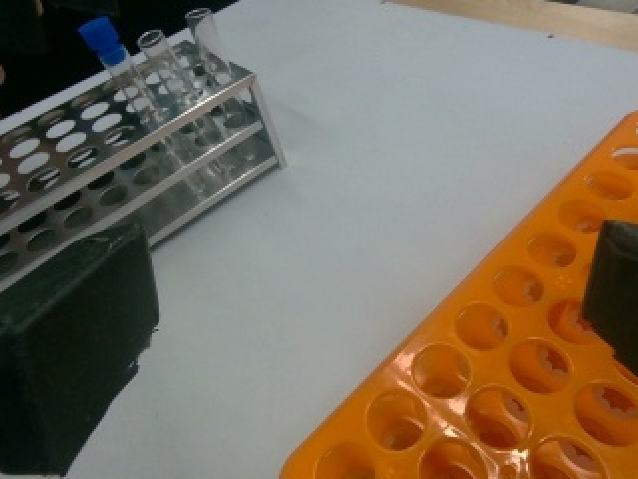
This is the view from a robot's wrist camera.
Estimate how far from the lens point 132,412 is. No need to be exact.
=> 9 in.
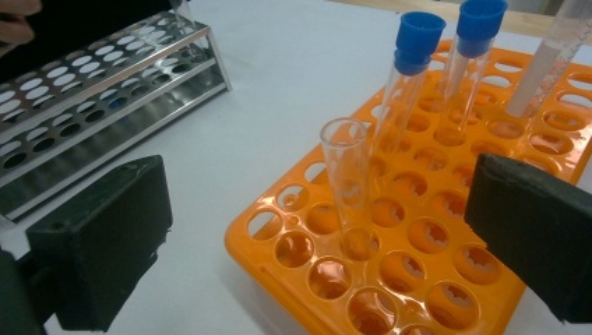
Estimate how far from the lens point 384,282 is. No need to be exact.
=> 5 in.
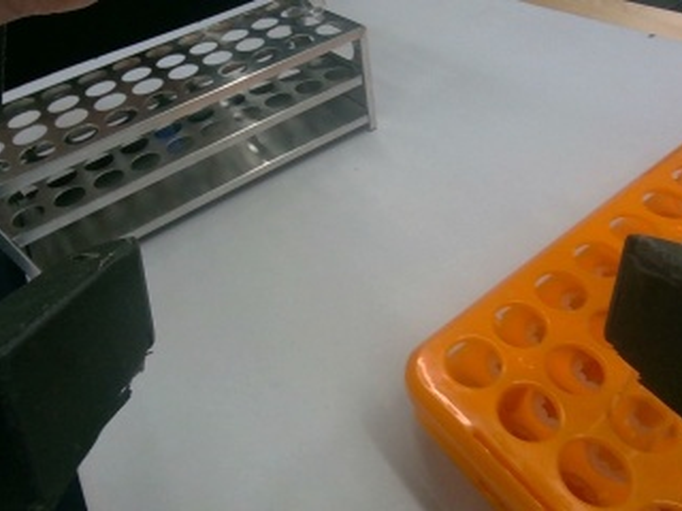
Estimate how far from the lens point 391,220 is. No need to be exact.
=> 11 in.
